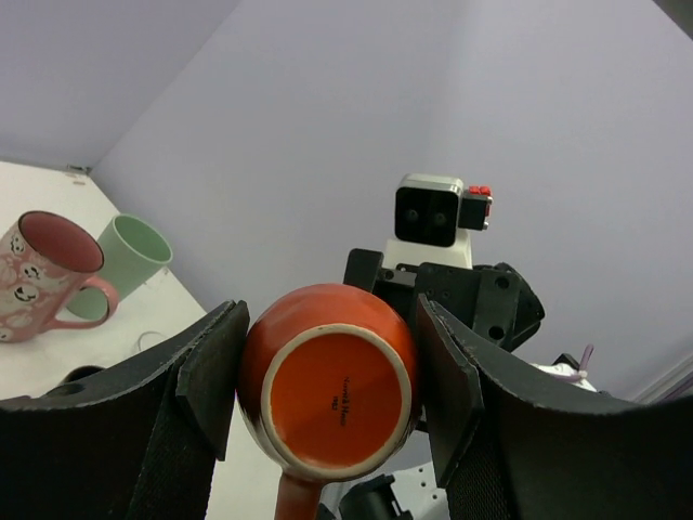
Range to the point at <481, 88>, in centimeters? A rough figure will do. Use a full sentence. Along the camera's viewing axis, the point at <481, 88> is 74 centimeters out.
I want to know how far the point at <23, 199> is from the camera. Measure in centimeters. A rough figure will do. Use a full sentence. The point at <23, 199> lies at roughly 61 centimeters from the camera.
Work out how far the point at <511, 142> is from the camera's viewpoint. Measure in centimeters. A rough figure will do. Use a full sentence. The point at <511, 142> lies at roughly 74 centimeters from the camera.
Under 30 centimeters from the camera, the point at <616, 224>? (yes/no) no
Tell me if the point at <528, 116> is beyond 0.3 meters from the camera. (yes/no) yes
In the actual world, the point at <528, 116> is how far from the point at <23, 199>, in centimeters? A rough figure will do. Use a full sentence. The distance from the point at <528, 116> to the point at <23, 199> is 82 centimeters.
